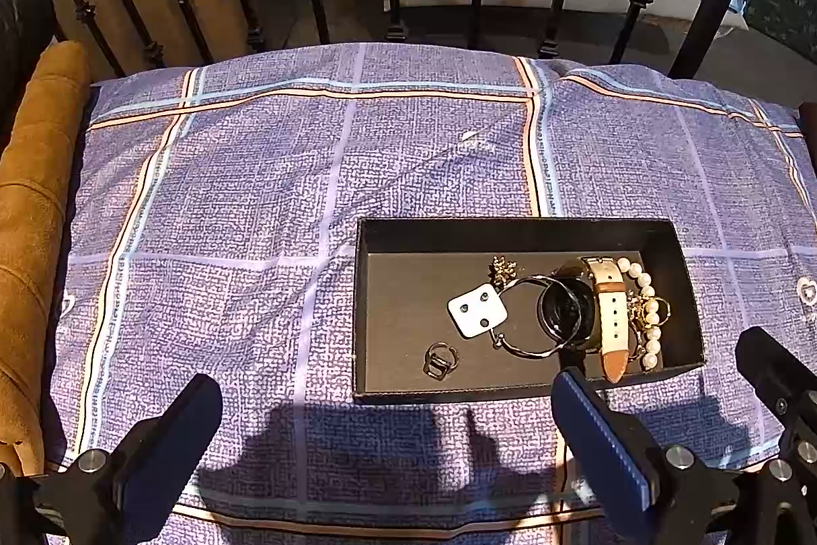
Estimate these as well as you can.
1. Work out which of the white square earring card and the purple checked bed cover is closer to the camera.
the white square earring card
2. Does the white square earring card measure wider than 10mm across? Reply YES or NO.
YES
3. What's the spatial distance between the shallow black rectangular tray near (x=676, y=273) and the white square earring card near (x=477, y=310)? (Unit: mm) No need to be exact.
131mm
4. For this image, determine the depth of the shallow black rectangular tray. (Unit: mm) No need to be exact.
212mm
